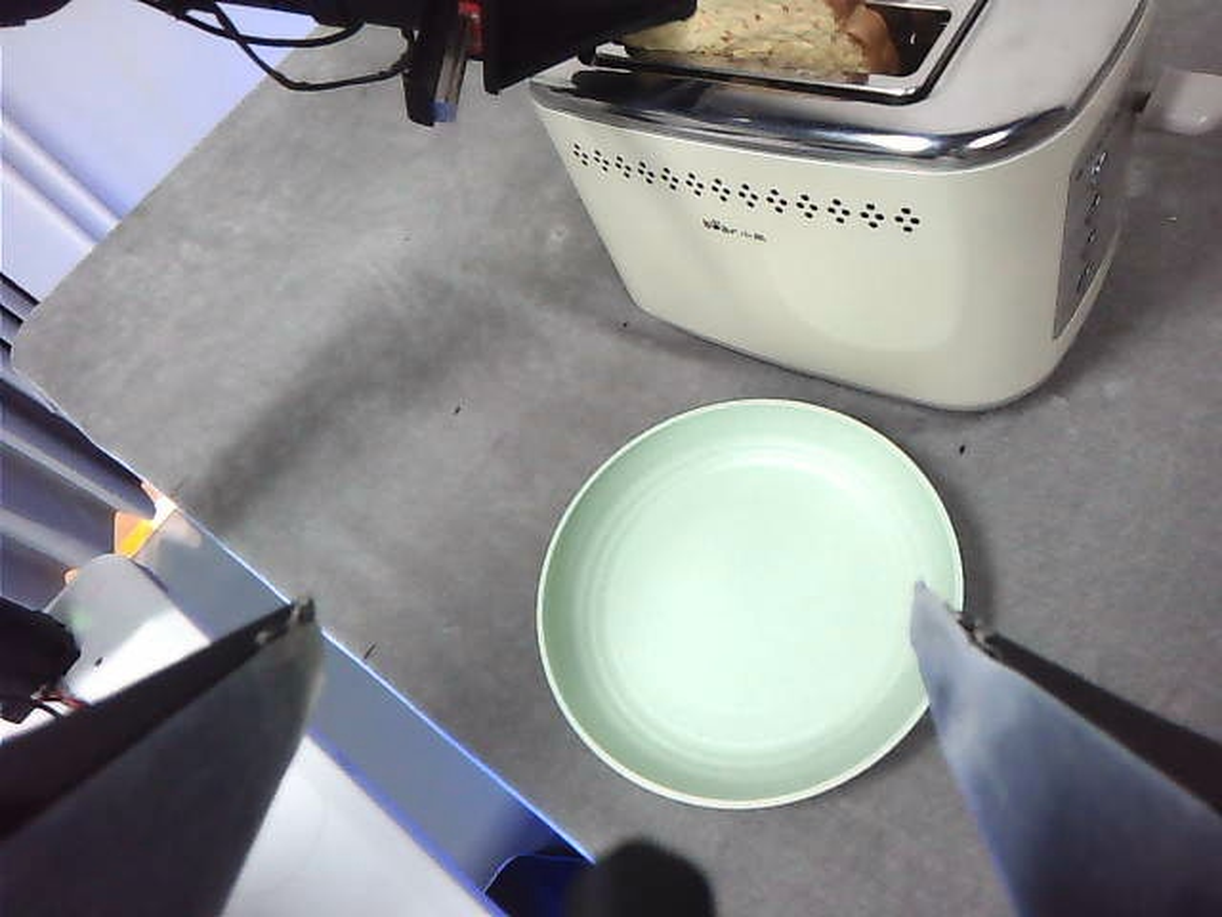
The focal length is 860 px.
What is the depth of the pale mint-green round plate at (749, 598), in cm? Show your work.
Real size ≈ 20.0 cm
Edges: (677, 801), (813, 406)
Size in the image = √((813 − 677)² + (801 − 406)²) = 418 px
Depth = focal length × real size / size in the image = 860 × 20.0 / 418 = 41.1 cm
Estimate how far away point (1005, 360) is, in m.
0.38
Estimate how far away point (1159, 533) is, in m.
0.37
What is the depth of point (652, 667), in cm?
41.6
